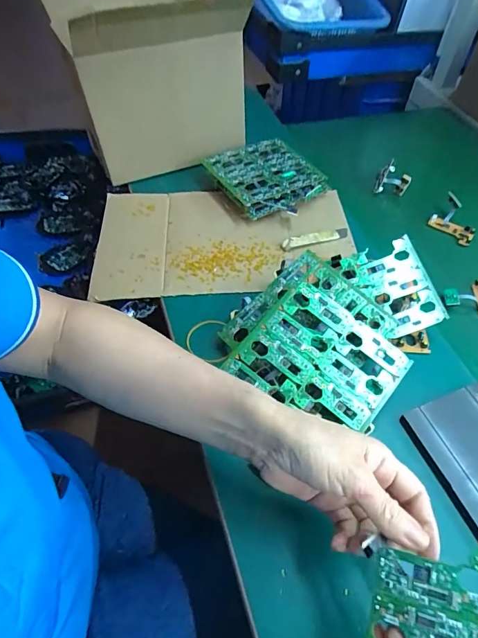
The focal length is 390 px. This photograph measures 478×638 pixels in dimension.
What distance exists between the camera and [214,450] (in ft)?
1.193

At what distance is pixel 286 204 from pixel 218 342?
259mm

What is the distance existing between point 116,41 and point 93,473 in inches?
20.63

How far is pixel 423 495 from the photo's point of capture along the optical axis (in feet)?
0.864

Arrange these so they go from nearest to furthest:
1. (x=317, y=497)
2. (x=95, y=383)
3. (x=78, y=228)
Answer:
(x=317, y=497), (x=95, y=383), (x=78, y=228)

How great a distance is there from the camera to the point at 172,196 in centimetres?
62.0

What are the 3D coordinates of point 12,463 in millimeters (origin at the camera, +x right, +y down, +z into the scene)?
(-120, 78, 214)

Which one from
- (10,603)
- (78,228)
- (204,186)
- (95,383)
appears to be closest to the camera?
(10,603)

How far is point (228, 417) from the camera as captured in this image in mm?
286

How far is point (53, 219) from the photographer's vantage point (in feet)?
2.788

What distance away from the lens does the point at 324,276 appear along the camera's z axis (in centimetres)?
43.9

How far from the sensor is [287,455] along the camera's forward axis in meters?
0.258

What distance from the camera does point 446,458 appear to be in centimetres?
34.2

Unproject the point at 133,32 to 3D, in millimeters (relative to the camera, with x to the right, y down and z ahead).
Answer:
(-125, -344, 504)

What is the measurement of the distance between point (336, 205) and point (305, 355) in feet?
1.041

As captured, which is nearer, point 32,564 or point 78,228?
point 32,564

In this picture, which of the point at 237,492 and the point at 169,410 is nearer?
the point at 169,410

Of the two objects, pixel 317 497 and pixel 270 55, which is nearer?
pixel 317 497

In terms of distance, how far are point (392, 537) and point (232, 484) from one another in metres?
0.152

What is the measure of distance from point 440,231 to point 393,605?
1.686 ft

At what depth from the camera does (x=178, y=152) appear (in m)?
0.716

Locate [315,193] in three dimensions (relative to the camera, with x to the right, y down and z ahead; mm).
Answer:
(116, -186, 584)

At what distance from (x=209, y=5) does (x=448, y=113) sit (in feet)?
1.986
